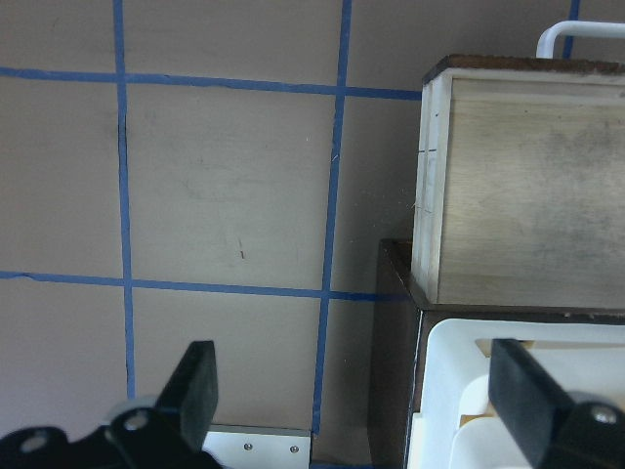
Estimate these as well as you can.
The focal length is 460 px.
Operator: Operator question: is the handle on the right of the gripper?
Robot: yes
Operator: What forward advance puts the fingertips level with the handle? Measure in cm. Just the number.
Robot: 22.6
